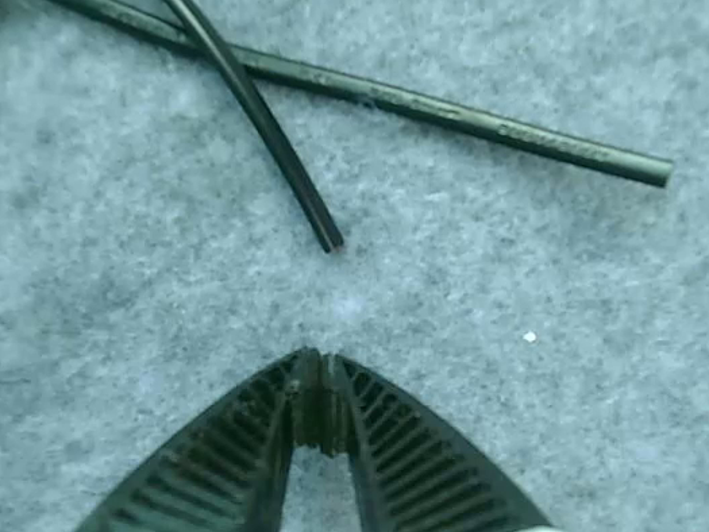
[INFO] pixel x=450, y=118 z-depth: 11.6cm.
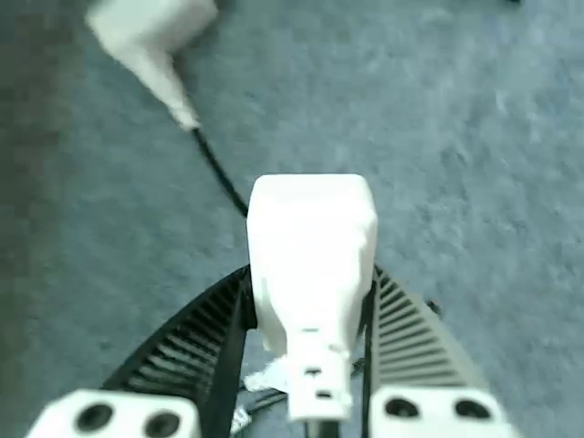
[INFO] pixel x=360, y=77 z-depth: 18.3cm.
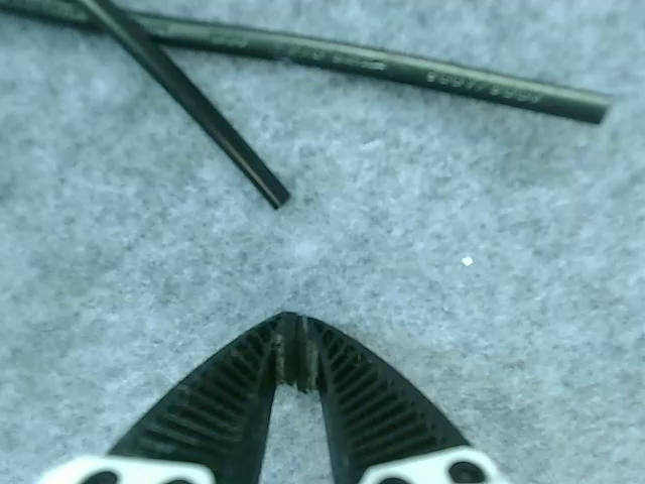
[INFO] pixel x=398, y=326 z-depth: 11.3cm.
